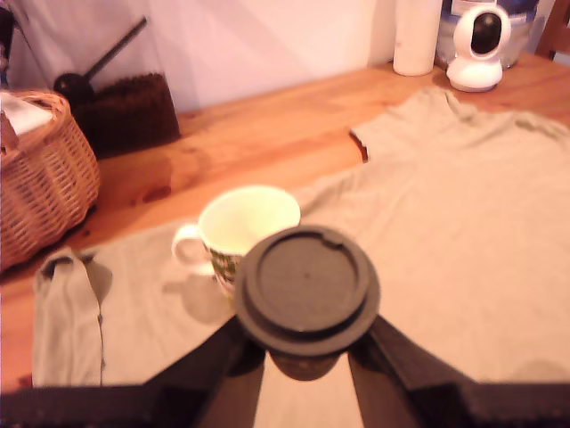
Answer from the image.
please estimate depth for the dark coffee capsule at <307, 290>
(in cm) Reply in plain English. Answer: The distance between the lens and the dark coffee capsule at <307, 290> is 9.5 cm.
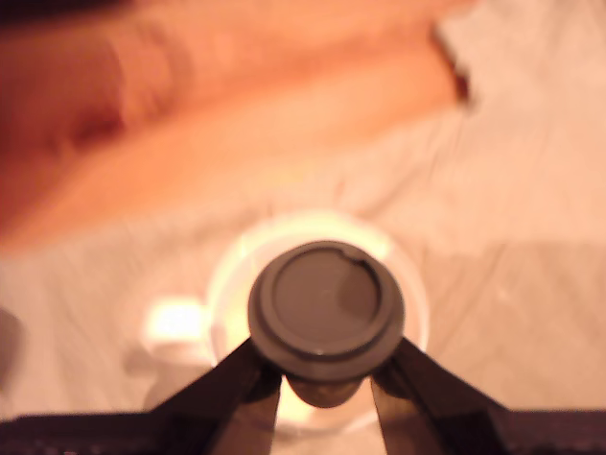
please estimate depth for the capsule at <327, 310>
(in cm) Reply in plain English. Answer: The distance between the lens and the capsule at <327, 310> is 9.5 cm.
